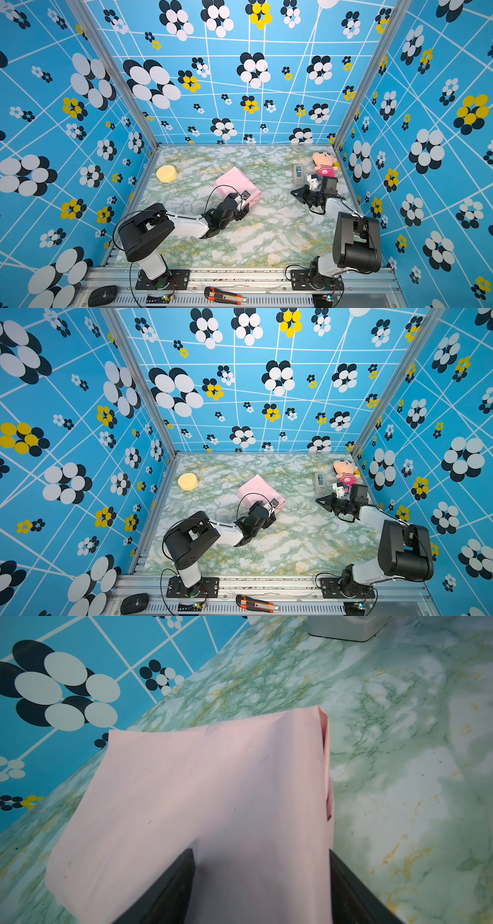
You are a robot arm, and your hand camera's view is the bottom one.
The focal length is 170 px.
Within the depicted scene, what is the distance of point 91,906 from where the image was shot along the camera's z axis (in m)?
0.105

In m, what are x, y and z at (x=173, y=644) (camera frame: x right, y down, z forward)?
(-0.197, -0.251, 0.405)

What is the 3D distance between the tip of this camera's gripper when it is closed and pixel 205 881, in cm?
2.7

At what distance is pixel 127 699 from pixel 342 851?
1.638 ft

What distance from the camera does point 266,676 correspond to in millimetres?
298

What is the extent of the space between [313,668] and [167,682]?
0.357 m

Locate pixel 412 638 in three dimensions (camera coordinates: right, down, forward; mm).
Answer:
(201, -147, 224)

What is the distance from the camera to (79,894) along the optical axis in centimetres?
11.1

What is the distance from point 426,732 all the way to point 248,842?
18.5 centimetres

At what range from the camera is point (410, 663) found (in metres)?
0.204

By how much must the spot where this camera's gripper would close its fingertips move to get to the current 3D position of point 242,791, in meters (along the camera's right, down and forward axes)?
(-0.008, -0.032, 0.010)

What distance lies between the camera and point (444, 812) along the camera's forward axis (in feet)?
0.412

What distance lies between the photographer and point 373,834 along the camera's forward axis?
0.135 m

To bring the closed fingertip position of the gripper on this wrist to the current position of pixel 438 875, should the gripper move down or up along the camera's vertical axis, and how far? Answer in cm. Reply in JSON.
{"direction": "down", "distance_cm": 2.0}

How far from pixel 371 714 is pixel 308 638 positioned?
8.06 inches

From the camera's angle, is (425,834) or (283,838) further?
(425,834)

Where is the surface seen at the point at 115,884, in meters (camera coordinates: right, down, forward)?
(-0.087, 0.072, 0.106)

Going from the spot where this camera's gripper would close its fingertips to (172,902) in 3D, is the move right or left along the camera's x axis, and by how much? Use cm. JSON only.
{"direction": "left", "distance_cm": 3.6}

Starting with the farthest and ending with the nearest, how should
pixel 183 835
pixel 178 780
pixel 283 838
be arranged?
pixel 178 780 → pixel 183 835 → pixel 283 838

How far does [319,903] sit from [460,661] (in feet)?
0.884

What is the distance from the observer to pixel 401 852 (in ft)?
0.404

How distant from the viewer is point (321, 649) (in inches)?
11.08

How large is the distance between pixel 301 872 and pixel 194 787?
8.7cm

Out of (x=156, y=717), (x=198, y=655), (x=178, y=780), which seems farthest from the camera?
(x=198, y=655)

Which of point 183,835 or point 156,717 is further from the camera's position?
point 156,717

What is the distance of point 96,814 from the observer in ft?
0.461

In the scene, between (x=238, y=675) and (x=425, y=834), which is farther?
(x=238, y=675)
